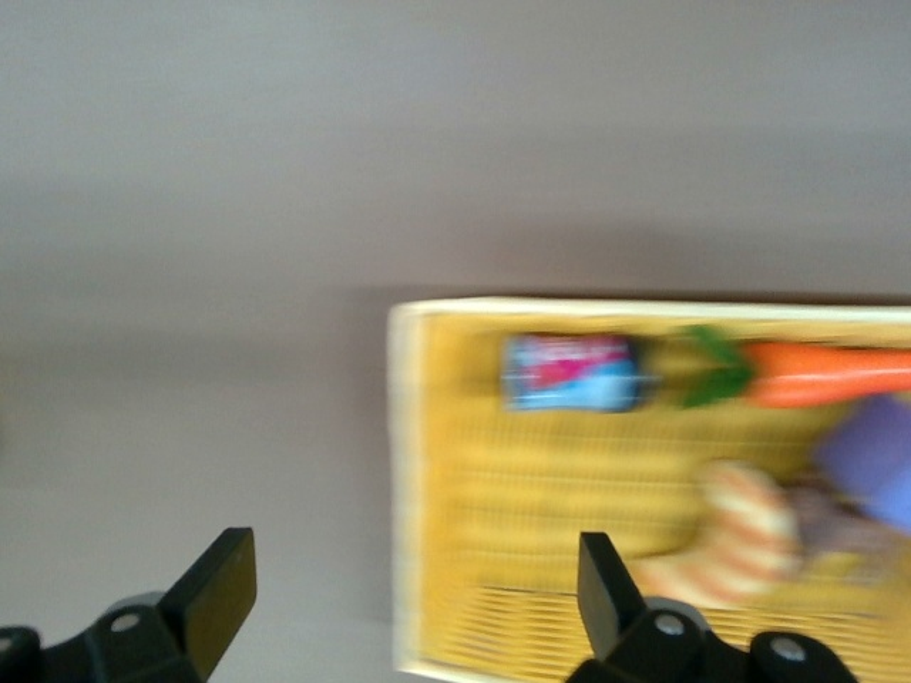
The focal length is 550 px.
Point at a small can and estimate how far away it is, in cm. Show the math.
Position in the image: (551, 370)
Endpoints: (504, 373), (641, 373)
Span in pixels = 641 - 504 = 137 px
True span ≈ 7.7 cm
Depth = focal length · true span / span in pixels = 550 · 7.7 / 137 = 30.9 cm
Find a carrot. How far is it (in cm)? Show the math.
Position in the image: (799, 376)
Endpoints: (826, 347), (826, 403)
Span in pixels = 403 - 347 = 56 px
True span ≈ 3.4 cm
Depth = focal length · true span / span in pixels = 550 · 3.4 / 56 = 33.4 cm
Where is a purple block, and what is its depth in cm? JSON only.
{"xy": [864, 456], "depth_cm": 34.3}
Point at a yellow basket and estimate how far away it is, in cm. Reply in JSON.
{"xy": [501, 487], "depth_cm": 39.5}
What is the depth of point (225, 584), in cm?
13.0
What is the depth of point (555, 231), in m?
0.335
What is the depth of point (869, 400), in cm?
35.5
